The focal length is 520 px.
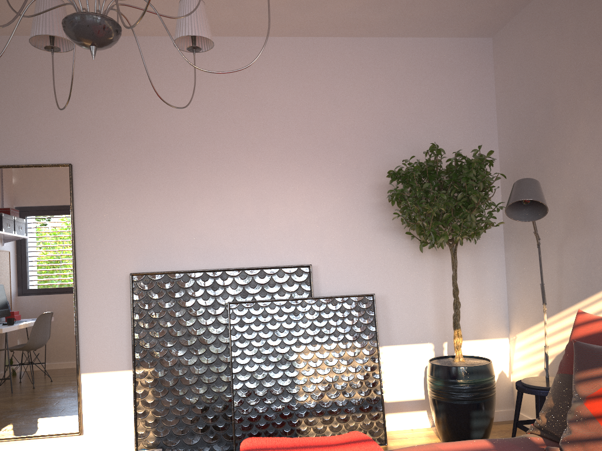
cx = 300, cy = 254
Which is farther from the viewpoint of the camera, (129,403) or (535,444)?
(129,403)

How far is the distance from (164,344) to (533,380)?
2338 mm

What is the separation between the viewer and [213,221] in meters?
3.70

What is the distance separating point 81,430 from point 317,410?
1.61 metres

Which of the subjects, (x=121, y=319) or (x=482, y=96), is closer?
(x=121, y=319)

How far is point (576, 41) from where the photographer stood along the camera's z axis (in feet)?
9.92

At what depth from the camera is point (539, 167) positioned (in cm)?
344

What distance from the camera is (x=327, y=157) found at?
3.81 metres

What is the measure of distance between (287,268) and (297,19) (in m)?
1.71

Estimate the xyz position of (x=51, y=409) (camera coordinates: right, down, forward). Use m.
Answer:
(-1.69, 1.05, 3.52)

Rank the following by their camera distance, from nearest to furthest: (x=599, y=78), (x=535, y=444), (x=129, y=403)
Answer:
(x=535, y=444) → (x=599, y=78) → (x=129, y=403)

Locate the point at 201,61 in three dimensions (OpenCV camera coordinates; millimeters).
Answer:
(-713, -1380, 3724)

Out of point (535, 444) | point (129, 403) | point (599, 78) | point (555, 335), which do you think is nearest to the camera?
point (535, 444)

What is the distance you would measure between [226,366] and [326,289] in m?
0.90

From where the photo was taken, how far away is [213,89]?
12.2 feet

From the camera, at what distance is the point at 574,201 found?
311 cm

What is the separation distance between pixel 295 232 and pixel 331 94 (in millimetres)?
1055

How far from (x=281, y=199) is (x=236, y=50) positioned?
3.69 ft

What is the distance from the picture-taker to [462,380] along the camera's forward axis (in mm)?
3294

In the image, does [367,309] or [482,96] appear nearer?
[367,309]

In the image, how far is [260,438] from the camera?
1909 mm

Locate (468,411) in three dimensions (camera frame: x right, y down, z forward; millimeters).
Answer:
(1058, 999, 3293)

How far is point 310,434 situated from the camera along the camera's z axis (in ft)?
11.4
